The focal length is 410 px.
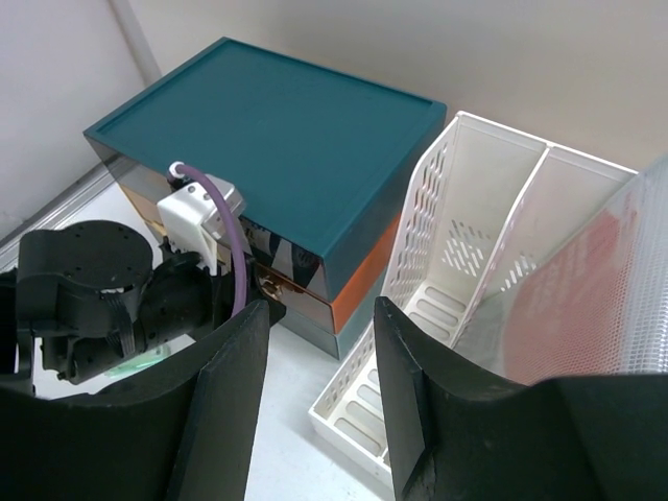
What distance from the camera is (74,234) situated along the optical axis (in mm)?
247

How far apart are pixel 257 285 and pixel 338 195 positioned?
0.108 meters

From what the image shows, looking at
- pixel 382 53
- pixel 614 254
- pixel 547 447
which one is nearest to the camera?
pixel 547 447

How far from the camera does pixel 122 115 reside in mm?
463

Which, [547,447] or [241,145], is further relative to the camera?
[241,145]

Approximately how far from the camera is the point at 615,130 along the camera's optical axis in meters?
0.407

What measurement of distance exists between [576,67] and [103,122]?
0.491 metres

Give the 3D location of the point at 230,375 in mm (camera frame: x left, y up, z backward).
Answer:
(25, -28, -96)

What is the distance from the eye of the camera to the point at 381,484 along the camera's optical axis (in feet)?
1.432

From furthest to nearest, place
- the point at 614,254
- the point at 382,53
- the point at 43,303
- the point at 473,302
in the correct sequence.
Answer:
1. the point at 382,53
2. the point at 473,302
3. the point at 614,254
4. the point at 43,303

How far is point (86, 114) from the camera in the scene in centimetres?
80.6

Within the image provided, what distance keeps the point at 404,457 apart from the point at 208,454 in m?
0.041

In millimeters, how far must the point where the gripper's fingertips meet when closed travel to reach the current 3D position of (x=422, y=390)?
80

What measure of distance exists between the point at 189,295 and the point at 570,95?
40.9cm

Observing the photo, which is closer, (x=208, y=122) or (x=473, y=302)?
(x=473, y=302)

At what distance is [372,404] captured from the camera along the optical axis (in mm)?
483

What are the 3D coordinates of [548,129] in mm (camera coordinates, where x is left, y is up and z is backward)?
(-232, 135, -447)

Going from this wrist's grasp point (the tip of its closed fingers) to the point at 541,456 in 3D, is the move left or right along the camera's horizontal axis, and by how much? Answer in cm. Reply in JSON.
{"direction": "right", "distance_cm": 2.4}

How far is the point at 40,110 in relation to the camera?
0.732 m

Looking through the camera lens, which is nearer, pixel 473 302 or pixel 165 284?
pixel 165 284

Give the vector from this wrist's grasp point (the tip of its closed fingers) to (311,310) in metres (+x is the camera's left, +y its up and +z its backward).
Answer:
(0.021, -0.041, -0.287)

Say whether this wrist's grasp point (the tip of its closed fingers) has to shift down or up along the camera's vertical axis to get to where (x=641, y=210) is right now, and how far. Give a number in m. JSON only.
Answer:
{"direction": "up", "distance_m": 0.047}

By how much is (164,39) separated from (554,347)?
2.576ft

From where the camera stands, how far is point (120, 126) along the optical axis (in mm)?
451

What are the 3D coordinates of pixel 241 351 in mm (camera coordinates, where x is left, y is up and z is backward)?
(25, -25, -107)

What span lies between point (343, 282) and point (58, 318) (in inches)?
8.93

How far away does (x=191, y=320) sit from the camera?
1.108ft
